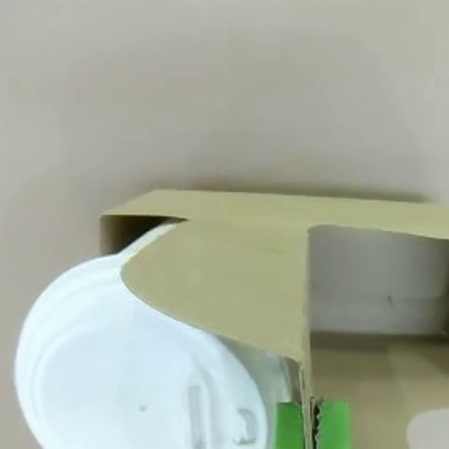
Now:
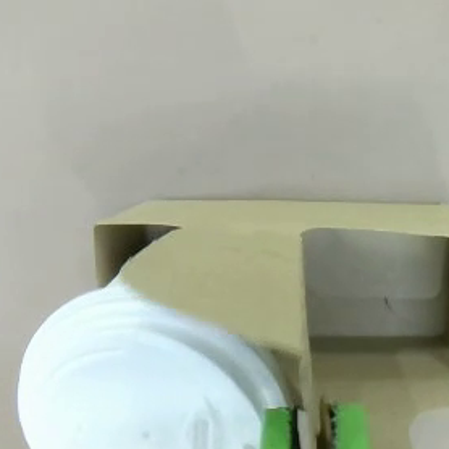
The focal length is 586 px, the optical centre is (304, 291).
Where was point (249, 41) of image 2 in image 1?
out of view
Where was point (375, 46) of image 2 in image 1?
out of view
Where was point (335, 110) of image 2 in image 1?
out of view
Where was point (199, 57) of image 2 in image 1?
out of view
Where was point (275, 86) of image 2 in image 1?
out of view
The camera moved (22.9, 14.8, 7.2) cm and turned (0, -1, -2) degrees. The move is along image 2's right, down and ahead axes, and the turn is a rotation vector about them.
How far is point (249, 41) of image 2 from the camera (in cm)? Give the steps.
Same point in image 1: out of view, so can't triangulate
Depth ~ 31.0 cm
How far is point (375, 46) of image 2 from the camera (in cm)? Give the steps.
Same point in image 1: out of view, so can't triangulate
Depth ~ 31.4 cm
